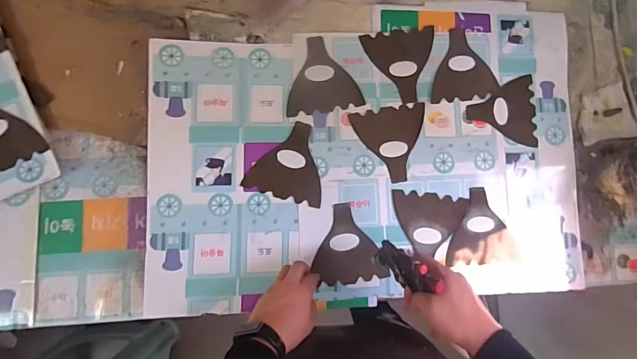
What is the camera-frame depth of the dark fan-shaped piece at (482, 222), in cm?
67.8
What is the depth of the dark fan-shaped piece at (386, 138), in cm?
67.7
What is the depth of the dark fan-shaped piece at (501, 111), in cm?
70.5
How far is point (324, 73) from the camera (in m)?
0.668
